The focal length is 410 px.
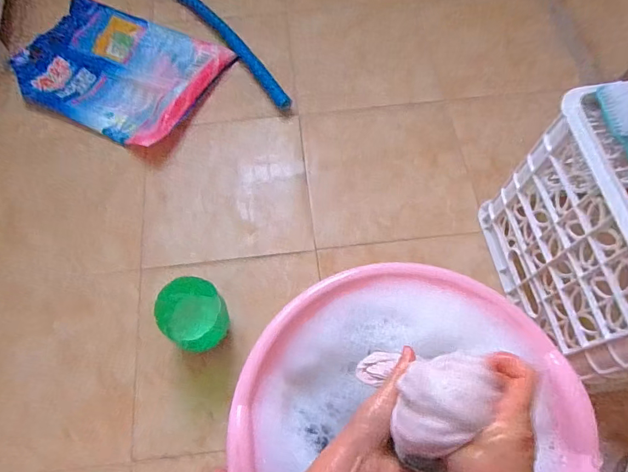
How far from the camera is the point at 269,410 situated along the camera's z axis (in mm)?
451

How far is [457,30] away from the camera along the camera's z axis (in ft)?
3.160

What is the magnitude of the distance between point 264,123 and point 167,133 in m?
0.188

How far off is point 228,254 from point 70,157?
40.6 cm

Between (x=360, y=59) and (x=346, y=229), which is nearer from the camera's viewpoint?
(x=346, y=229)

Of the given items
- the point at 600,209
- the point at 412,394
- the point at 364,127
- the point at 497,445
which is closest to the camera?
the point at 497,445

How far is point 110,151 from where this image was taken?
32.24 inches

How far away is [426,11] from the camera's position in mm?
991

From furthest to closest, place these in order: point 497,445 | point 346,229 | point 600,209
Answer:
1. point 346,229
2. point 600,209
3. point 497,445

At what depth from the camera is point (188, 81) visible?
85.2 cm

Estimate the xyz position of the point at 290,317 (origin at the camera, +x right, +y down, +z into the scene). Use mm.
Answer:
(-29, 100, 488)

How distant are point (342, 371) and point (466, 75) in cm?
71.5

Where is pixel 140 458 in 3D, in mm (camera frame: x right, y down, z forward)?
(-244, 312, 545)

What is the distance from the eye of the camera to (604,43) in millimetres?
875

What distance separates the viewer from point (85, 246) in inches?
28.01

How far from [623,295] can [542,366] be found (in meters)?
0.116

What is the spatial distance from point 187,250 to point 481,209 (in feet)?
1.694

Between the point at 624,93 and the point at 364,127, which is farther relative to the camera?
the point at 364,127

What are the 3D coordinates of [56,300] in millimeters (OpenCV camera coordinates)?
(-423, 108, 664)

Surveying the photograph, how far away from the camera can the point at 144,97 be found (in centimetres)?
86.8

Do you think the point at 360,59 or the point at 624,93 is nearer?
the point at 624,93

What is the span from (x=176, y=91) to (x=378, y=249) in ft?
1.680

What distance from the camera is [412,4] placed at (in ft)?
3.290
